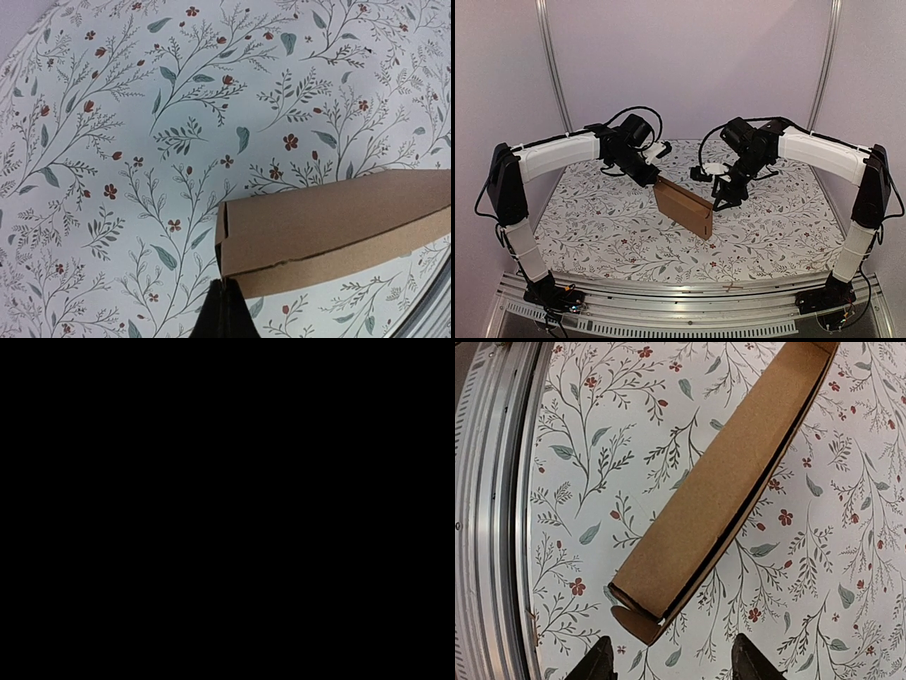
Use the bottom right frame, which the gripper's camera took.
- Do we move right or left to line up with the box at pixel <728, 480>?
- Right.
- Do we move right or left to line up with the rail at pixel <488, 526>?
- Left.
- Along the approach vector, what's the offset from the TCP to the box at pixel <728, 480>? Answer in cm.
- Approximately 5.6 cm.
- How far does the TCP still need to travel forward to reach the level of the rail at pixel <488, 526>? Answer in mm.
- Approximately 171 mm.
